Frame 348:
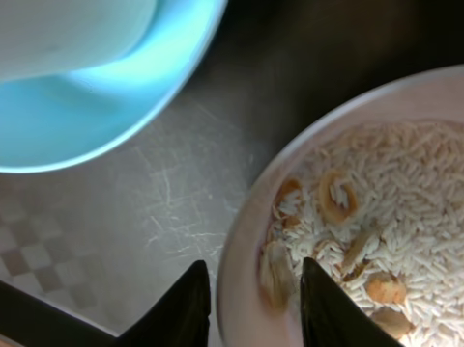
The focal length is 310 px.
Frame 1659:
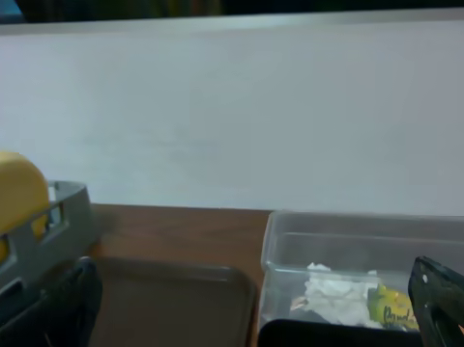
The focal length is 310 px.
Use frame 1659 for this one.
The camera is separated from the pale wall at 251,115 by 60.0 cm.
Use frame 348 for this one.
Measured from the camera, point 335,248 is 11.0 cm away.
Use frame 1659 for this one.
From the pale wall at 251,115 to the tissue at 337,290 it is 35.3 cm.
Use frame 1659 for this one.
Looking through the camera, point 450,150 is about 56.0 cm away.
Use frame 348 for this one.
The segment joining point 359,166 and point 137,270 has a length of 10.6 cm.
